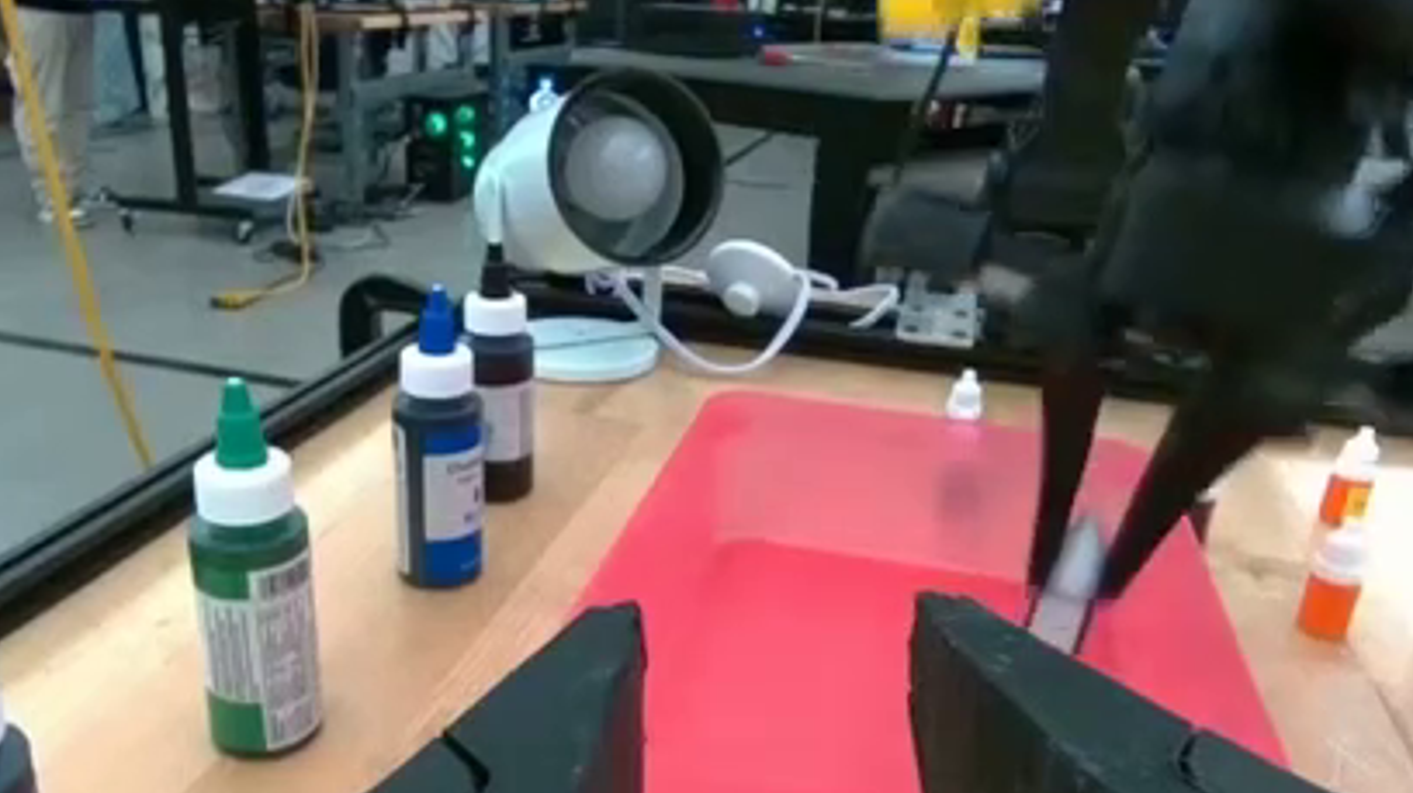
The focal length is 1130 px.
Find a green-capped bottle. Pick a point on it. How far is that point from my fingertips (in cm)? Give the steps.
Where the fingertips would meet: at (768, 629), depth ≈ 11.0 cm
Green-capped bottle: at (251, 524), depth ≈ 31.9 cm
Forward = object depth − fingertip depth = 31.9 − 11.0 = 20.9 cm
Right of the fingertips ≈ -12.8 cm
Down from the fingertips ≈ 0.7 cm
Distance = √(forward² + right² + down²) = √(20.9² + (-12.8)² + 0.7²) = 24.5 cm
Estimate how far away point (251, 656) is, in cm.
33.5
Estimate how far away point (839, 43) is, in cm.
129.8
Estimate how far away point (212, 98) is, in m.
3.876
